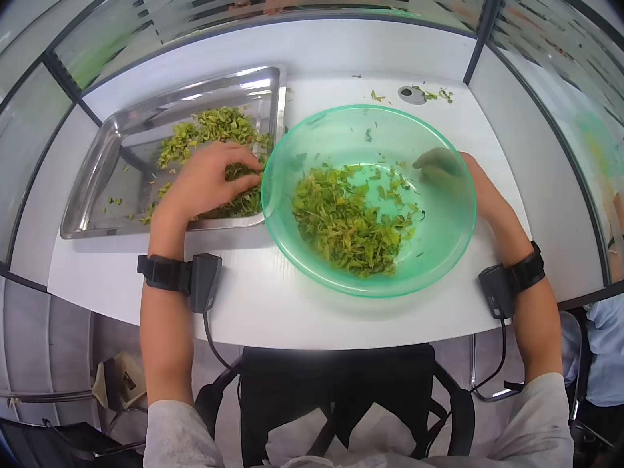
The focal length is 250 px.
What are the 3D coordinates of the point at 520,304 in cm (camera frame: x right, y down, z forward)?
(26.2, 9.1, 21.4)

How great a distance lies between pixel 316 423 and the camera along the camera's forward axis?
365 mm

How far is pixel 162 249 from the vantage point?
0.238 m

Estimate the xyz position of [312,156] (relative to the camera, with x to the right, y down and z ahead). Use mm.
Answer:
(1, -113, 349)

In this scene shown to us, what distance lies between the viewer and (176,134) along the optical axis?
0.389 metres

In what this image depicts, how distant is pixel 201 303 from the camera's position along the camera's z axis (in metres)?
0.259

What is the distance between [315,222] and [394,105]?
0.912ft

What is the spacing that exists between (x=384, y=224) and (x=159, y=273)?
27.4 cm

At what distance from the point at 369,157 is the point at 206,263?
0.862 feet

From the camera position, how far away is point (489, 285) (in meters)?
0.238

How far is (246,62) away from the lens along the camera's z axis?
424 millimetres

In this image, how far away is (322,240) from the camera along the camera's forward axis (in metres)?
0.282

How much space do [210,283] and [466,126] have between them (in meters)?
0.483

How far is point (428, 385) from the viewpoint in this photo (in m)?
0.452

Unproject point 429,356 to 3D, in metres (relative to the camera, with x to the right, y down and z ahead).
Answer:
(0.275, 0.289, 0.474)

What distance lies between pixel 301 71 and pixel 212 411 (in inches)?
26.53

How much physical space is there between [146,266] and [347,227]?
0.794ft

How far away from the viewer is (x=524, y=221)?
28.5 cm
